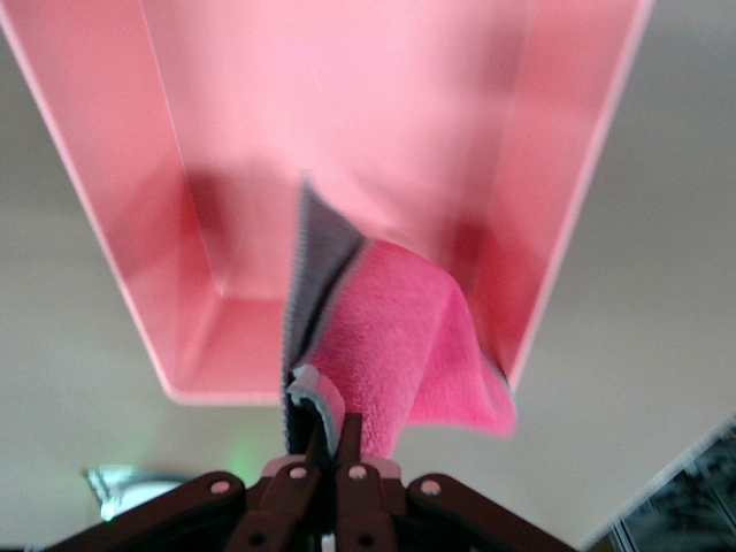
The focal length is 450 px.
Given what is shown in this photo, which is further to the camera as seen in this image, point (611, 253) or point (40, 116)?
point (611, 253)

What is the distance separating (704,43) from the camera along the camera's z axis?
0.861 feet

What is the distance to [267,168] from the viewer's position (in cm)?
30.9

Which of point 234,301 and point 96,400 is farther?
point 96,400

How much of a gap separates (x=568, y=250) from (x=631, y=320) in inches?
4.52

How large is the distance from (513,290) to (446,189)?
0.086 meters

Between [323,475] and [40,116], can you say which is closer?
[323,475]

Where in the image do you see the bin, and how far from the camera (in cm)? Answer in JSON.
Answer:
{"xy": [574, 171], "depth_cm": 21.9}

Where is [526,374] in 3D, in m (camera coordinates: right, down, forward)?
(0.159, 0.099, 0.454)

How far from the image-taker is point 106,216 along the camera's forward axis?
0.226 meters

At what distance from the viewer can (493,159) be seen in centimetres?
30.8

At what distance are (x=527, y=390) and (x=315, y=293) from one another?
0.360 metres

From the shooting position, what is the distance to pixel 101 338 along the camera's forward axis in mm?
413

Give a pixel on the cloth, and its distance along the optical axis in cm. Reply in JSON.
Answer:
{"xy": [404, 345], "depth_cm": 19.2}

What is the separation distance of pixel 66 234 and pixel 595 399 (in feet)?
1.731

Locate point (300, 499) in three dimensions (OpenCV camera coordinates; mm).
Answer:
(-17, 53, 106)

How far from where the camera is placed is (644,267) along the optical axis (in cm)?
36.9

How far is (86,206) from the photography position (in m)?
0.214

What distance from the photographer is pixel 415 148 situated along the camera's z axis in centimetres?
30.2
